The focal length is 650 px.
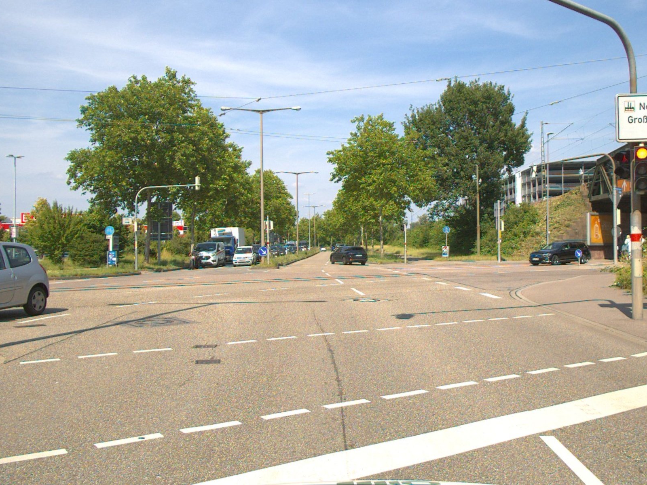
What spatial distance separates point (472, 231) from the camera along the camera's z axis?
220 ft

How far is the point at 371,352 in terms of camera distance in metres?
8.83

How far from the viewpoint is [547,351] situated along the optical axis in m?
8.86

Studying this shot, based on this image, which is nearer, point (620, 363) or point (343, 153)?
point (620, 363)

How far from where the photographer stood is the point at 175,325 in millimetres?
11860

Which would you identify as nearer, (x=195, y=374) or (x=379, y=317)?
(x=195, y=374)

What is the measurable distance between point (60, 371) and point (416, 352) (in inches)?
176

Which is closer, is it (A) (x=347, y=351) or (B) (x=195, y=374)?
(B) (x=195, y=374)

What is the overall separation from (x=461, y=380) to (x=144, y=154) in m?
41.7

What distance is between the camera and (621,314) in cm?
1287

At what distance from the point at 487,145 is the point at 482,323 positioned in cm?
5522

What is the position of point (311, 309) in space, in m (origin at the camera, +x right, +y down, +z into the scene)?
(-0.25, 1.41, 14.35)

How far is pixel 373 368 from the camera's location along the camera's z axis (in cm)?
772

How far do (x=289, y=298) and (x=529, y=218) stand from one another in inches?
1866

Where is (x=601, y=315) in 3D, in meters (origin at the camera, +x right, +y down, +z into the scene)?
(5.56, 1.39, 12.80)

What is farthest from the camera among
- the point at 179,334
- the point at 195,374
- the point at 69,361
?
the point at 179,334

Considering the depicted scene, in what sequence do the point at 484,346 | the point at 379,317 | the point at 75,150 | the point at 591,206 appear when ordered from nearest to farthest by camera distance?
1. the point at 484,346
2. the point at 379,317
3. the point at 75,150
4. the point at 591,206

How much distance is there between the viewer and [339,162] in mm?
61365

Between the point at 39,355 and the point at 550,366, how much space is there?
6.65m

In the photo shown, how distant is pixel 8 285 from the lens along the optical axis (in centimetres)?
1291

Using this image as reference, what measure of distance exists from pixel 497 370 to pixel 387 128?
52.8 m

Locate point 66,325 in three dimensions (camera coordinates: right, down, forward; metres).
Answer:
(-4.66, 1.45, 12.11)

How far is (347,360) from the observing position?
8.35m
